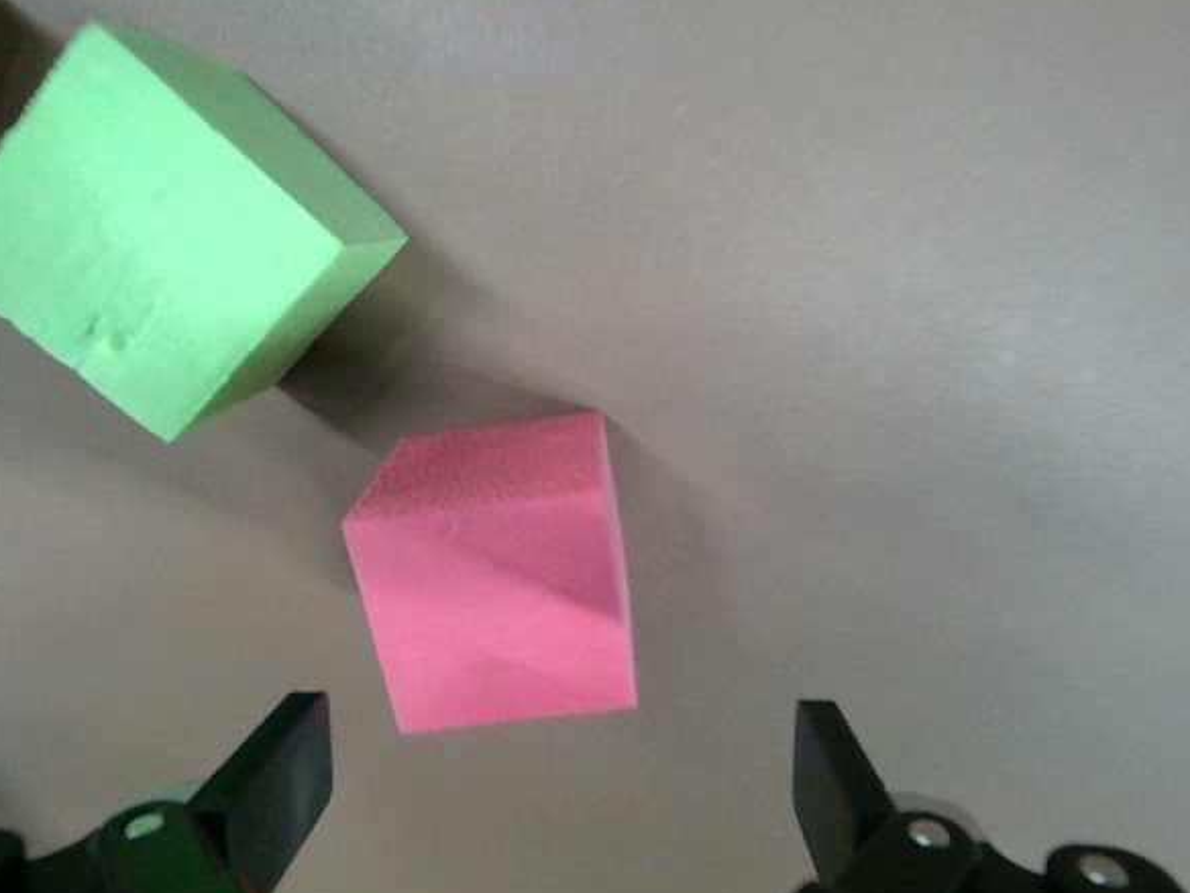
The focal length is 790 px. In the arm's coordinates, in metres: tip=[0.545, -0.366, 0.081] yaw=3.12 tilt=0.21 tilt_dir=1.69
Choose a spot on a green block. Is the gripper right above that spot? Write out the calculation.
Green block: pixel (155, 227)
Where the gripper would land: (566, 668)
Gap right in the image ≈ -0.077 m
Gap up in the image ≈ 0.104 m
Image right, in the arm's axes = (cos(yaw), sin(yaw)) = (cos(3.12), sin(3.12)) = (-1.000, 0.022)
Image up, in the arm's axes = (-sin(yaw), cos(yaw)) = (-0.022, -1.000)
Move = gap right · image right + gap up · image up = -0.077 · (-1.000, 0.022) + 0.104 · (-0.022, -1.000) = (0.075, -0.106) m
New position = tip + move = (0.545, -0.366) + (0.075, -0.106) = (0.620, -0.472) m
Length of the move = √(0.075² + (-0.106)²) = 0.130 m
Lined up (within 0.02 m)? 0.130 ≥ 0.02, so no
